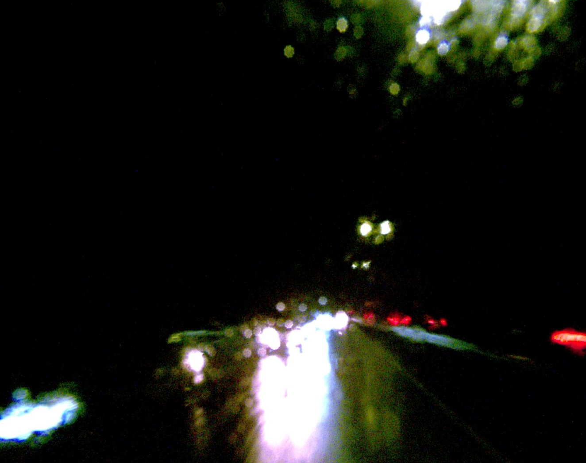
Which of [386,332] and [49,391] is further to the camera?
[386,332]

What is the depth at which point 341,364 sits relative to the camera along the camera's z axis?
12.9m

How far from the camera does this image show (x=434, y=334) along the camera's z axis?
45.0ft

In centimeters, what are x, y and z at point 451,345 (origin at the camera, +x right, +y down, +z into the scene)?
(457, 319, 1088)

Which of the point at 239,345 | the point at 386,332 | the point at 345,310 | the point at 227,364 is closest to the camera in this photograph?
the point at 227,364

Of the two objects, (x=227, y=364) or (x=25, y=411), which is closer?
(x=25, y=411)

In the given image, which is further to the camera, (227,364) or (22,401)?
(227,364)

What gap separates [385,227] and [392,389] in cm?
3301

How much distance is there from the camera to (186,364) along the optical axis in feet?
23.6

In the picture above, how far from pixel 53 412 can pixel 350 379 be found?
7.16m

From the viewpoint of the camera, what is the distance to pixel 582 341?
8.80 meters

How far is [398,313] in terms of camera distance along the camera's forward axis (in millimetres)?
44904

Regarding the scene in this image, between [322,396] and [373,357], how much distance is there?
7.17 m

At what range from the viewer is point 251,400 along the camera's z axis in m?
7.88

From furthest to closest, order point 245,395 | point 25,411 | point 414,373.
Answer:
1. point 414,373
2. point 245,395
3. point 25,411

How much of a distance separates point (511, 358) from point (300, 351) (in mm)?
11642

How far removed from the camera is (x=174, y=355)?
6934mm

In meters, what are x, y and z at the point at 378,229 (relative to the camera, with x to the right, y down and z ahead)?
(8.46, -0.34, 40.34)

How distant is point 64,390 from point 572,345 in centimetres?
1091

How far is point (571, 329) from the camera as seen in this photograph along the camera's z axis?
965cm

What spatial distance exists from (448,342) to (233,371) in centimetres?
674

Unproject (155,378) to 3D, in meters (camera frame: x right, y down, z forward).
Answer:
(-2.00, 2.11, 5.84)

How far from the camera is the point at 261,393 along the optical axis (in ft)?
27.7
